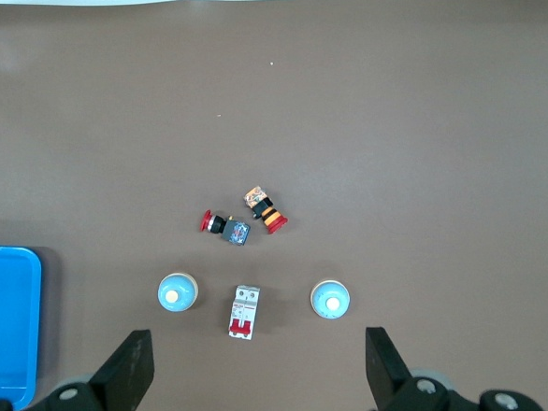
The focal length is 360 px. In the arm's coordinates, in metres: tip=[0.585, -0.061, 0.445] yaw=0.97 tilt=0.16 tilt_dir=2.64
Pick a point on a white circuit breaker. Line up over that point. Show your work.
White circuit breaker: at (241, 322)
Spot straight below the gripper: (278, 250)
Offset right in the image ≈ -0.056 m
Offset up in the image ≈ -0.104 m
Image right, in the arm's axes = (cos(yaw), sin(yaw)) = (cos(0.97), sin(0.97)) = (0.565, 0.825)
Image up, in the arm's axes = (-sin(yaw), cos(yaw)) = (-0.825, 0.565)
Move = offset right * image right + offset up * image up = -0.056 * (0.565, 0.825) + (-0.104) * (-0.825, 0.565) = (0.054, -0.105) m
Target = tip + move = (0.585, -0.061) + (0.054, -0.105) = (0.639, -0.166) m
Distance to move = sqrt(0.054^2 + (-0.105)^2) = 0.118 m
Lined up before the move (within 0.02 m)? 0.118 >= 0.02, so no
